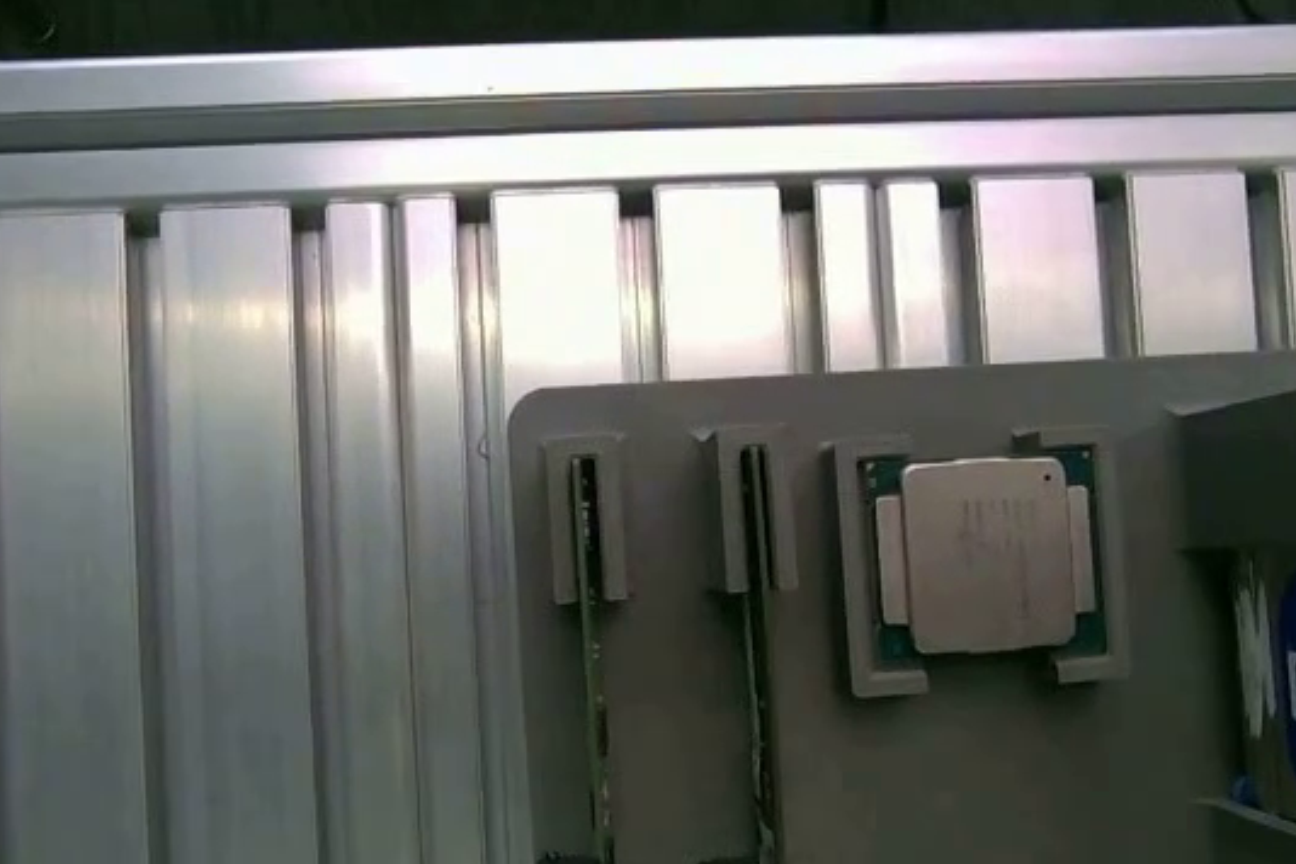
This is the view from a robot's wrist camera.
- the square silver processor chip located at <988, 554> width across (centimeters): 3.7
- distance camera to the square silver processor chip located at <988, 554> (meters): 0.212
